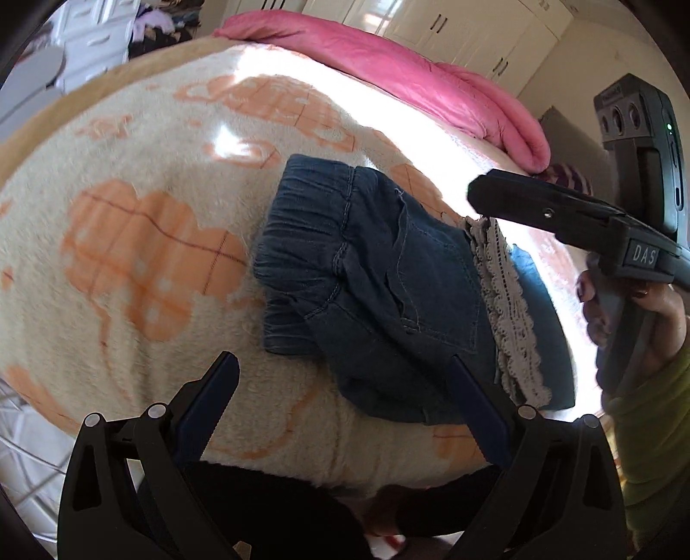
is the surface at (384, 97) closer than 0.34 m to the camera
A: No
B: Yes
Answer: A
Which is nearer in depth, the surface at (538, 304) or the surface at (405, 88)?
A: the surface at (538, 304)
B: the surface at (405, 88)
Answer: A
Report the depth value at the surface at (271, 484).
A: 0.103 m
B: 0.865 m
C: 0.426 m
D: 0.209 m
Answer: A
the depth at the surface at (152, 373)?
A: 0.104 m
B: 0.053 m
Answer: A
